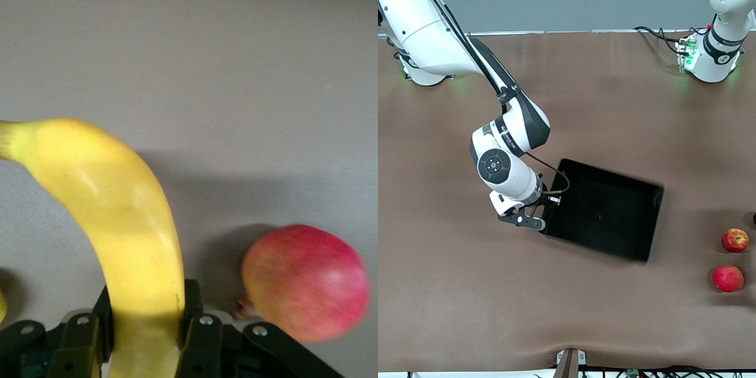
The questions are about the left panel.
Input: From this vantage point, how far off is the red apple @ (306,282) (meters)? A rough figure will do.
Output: 0.18
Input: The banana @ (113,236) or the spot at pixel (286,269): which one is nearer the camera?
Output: banana @ (113,236)
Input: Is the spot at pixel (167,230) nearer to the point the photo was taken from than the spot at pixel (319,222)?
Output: yes
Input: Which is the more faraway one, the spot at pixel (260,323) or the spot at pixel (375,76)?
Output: spot at pixel (375,76)
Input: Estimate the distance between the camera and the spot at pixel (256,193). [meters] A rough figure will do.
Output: 0.25
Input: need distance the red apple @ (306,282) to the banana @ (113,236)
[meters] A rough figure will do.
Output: 0.12
